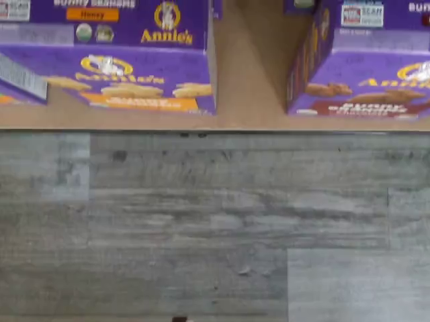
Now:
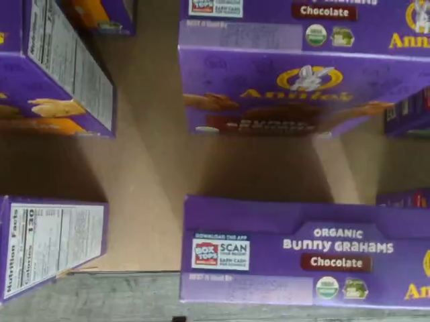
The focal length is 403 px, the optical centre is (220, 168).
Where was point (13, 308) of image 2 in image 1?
[131, 175]
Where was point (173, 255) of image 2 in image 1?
[270, 118]
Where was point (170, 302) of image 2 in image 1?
[260, 171]
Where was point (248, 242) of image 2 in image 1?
[381, 10]
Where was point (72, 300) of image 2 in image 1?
[179, 169]
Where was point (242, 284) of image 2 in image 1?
[376, 39]
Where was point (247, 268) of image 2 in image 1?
[381, 28]
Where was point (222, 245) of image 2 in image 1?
[362, 12]
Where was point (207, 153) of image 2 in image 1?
[299, 33]
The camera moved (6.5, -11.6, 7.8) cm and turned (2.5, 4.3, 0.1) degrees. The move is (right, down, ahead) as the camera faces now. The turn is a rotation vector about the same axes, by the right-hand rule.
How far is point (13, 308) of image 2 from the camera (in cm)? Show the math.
In image 1: (131, 175)
Lens distortion: small
Without the rotation = (131, 175) rotated by (-2.5, -4.3, -0.1) degrees = (99, 193)
Parallax in y = 193 - 308 = -115 px
Pixels from centre = 193 - 168 = 25 px
Depth = (focal length · move down - pixels from centre · move ahead) / parallax = (403 · (-11.6) - 25 · 7.8) / (-115) = (-4674.8 - 195) / (-115) = -4869.8 / (-115) = 42.3 cm
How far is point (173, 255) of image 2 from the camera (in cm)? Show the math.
In image 1: (270, 118)
Lens distortion: small
Without the rotation = (270, 118) rotated by (-2.5, -4.3, -0.1) degrees = (239, 136)
Parallax in y = 136 - 255 = -119 px
Pixels from centre = 136 - 168 = -32 px
Depth = (focal length · move down - pixels from centre · move ahead) / parallax = (403 · (-11.6) - (-32) · 7.8) / (-119) = (-4674.8 - (-249.6)) / (-119) = -4425.2 / (-119) = 37.2 cm
